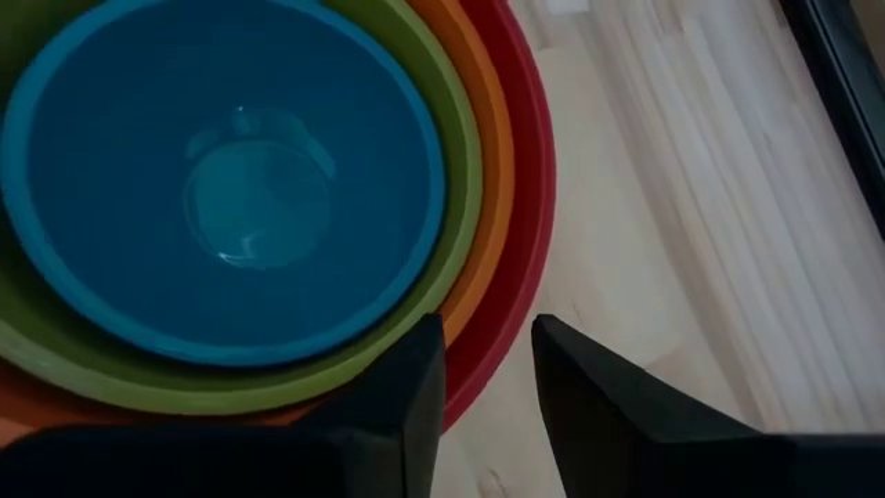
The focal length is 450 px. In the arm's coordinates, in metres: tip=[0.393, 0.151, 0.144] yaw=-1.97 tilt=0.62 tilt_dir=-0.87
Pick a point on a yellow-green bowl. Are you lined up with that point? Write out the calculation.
Yellow-green bowl: at (450, 278)
Going straight down, the gripper lands at: (379, 331)
Offset right in the picture ≈ 0.013 m
Offset up in the picture ≈ 0.020 m
Picture right, in the arm's axes = (cos(yaw), sin(yaw)) = (cos(-1.97), sin(-1.97)) = (-0.389, -0.921)
Picture up, in the arm's axes = (-sin(yaw), cos(yaw)) = (0.921, -0.389)
Move = offset right × picture right + offset up × picture up = 0.013 × (-0.389, -0.921) + 0.020 × (0.921, -0.389) = (0.013, -0.020) m
Goal = tip + move = (0.393, 0.151) + (0.013, -0.020) = (0.406, 0.131) m
Length of the move = √(0.013² + (-0.020)²) = 0.024 m
Lined up (within 0.02 m)? 0.024 ≥ 0.02, so no
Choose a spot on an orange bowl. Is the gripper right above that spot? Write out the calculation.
Orange bowl: at (487, 154)
Going straight down, the gripper lands at: (379, 331)
Offset right in the picture ≈ 0.030 m
Offset up in the picture ≈ 0.075 m
Picture right, in the arm's axes = (cos(yaw), sin(yaw)) = (cos(-1.97), sin(-1.97)) = (-0.389, -0.921)
Picture up, in the arm's axes = (-sin(yaw), cos(yaw)) = (0.921, -0.389)
Move = offset right × picture right + offset up × picture up = 0.030 × (-0.389, -0.921) + 0.075 × (0.921, -0.389) = (0.057, -0.057) m
Goal = tip + move = (0.393, 0.151) + (0.057, -0.057) = (0.450, 0.094) m
Length of the move = √(0.057² + (-0.057)²) = 0.081 m
Lined up (within 0.02 m)? 0.081 ≥ 0.02, so no
